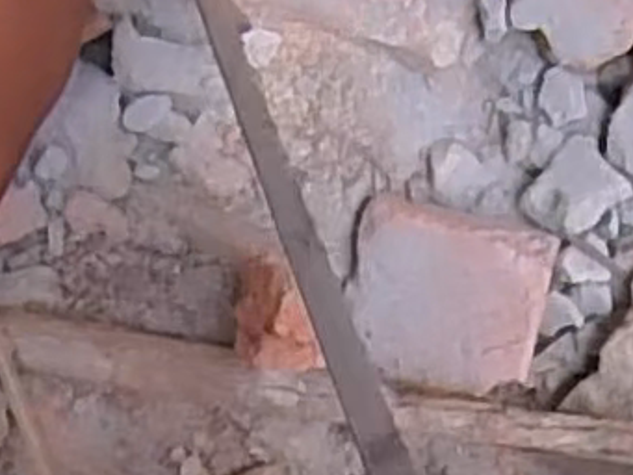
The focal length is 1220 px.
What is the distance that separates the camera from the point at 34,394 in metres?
0.51

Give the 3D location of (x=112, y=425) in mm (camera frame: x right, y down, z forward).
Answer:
(-86, 79, 513)

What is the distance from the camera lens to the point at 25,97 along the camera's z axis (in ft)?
1.34

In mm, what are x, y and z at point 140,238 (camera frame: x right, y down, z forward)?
(-76, 0, 522)

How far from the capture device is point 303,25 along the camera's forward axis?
50.4 cm

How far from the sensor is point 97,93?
50.4 centimetres

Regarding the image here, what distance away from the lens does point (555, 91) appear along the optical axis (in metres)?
0.51

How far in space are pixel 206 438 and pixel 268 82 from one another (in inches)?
5.94

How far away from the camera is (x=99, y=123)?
1.660ft

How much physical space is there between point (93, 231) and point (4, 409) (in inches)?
3.25

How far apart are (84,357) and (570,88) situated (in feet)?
0.76

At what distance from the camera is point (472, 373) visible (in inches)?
19.76

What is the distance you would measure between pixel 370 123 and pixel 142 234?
109 millimetres

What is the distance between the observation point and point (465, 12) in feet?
1.65

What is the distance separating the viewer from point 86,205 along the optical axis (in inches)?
20.24

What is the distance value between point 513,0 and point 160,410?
0.22m

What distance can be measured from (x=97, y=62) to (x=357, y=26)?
11.0cm

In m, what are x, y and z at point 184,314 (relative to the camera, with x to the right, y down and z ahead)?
(-0.056, 0.032, 0.517)
